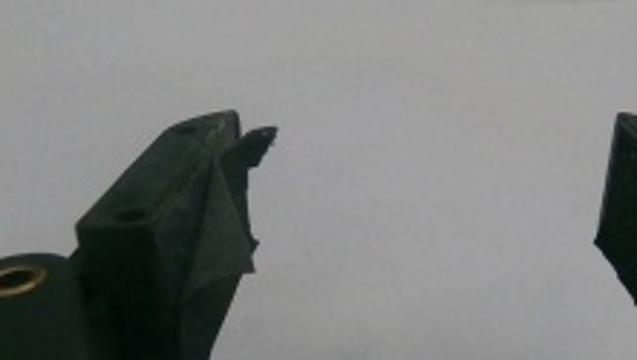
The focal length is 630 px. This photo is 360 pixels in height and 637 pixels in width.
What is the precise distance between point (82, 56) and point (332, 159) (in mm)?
98

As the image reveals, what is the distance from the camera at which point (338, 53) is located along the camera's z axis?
0.248 metres

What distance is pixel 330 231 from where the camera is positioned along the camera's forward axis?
179 millimetres

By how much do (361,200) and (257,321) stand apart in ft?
0.171

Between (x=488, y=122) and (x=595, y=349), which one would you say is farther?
(x=488, y=122)

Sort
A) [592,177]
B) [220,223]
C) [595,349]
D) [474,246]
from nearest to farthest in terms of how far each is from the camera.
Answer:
[220,223], [595,349], [474,246], [592,177]

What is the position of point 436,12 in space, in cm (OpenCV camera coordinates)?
(5.4, -7.6, 28.2)

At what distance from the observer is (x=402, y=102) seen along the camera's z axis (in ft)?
0.748

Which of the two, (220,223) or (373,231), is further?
(373,231)

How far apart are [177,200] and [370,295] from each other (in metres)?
0.090

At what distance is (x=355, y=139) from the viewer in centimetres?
21.0

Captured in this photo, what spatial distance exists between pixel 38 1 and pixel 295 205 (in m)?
0.144

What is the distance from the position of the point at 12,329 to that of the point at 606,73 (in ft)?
0.828

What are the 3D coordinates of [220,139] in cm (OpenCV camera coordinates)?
(-1.5, -0.6, 10.3)

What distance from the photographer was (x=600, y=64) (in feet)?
0.860

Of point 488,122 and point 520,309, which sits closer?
point 520,309

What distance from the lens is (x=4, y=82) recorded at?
21.7 cm

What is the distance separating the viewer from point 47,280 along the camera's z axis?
0.246ft

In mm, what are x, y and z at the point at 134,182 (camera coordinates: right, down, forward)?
(-24, 0, 87)

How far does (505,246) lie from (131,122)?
0.403 feet

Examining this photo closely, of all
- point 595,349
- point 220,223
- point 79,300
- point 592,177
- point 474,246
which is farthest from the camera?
point 592,177

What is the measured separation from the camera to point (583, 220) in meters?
0.190

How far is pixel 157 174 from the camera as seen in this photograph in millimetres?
88
